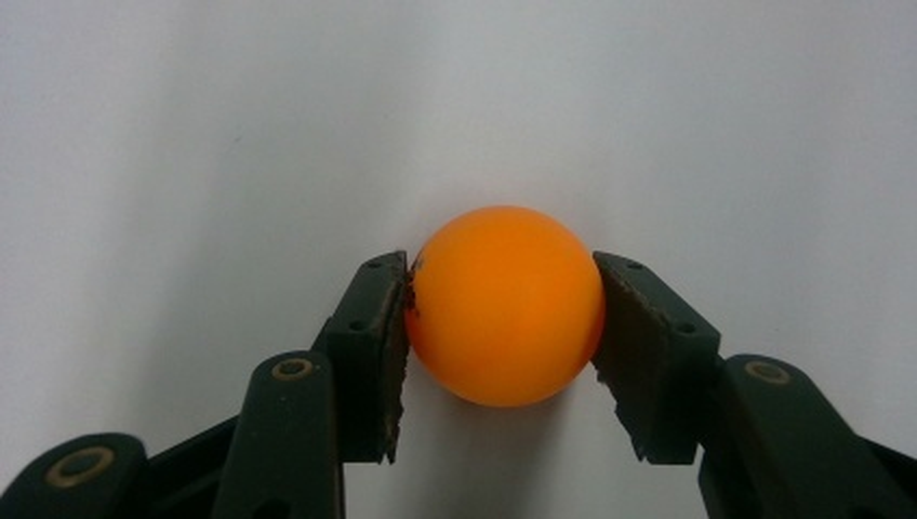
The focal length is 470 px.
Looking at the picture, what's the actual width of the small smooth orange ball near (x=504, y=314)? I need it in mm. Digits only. 33
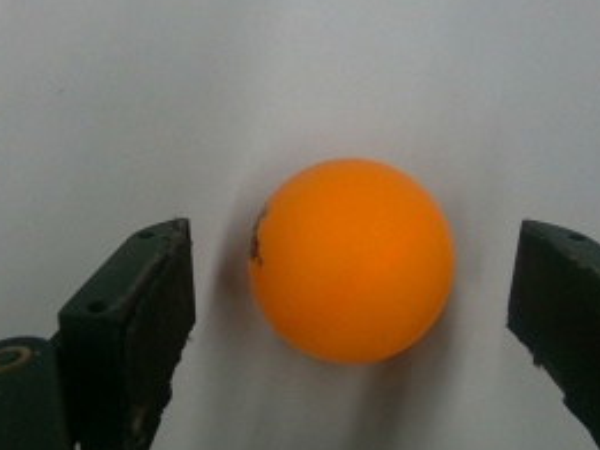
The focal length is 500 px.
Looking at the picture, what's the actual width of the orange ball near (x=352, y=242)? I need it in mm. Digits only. 37
